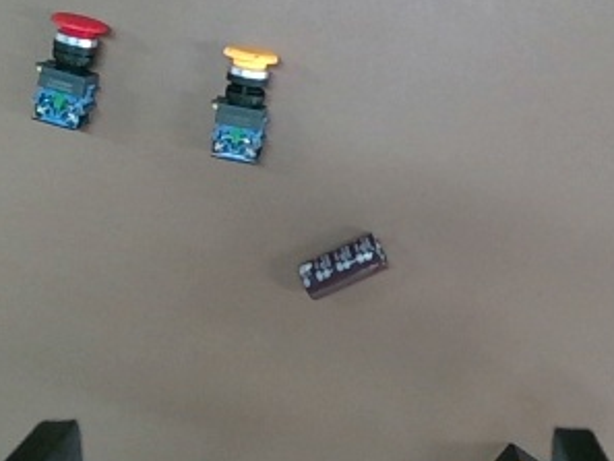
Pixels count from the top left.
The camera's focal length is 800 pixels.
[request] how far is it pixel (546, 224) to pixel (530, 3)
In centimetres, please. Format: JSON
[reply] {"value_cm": 16.8}
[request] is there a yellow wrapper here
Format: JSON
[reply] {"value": false}
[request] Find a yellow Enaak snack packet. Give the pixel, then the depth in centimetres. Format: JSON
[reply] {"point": null, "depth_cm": null}
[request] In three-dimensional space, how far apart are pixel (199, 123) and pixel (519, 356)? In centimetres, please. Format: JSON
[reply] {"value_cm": 30.8}
